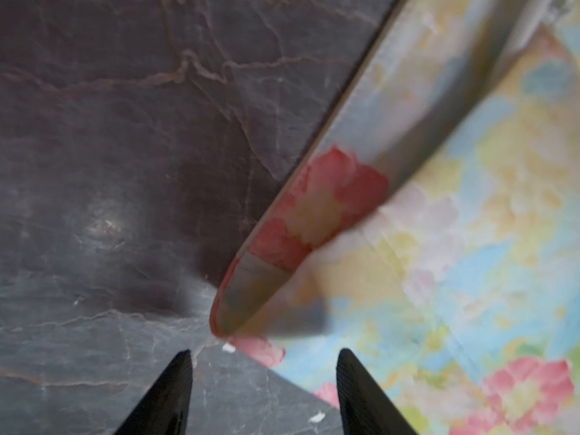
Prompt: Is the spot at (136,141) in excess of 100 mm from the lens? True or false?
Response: False

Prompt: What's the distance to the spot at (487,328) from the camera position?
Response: Maybe 118 mm.

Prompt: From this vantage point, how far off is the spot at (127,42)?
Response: 70 mm, roughly.

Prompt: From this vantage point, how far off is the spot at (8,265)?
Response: The spot at (8,265) sits about 80 mm away.

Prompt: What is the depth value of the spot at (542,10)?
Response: Close to 92 mm.

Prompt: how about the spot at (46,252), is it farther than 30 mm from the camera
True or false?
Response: True

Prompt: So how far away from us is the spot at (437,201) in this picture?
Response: About 91 mm from the camera.

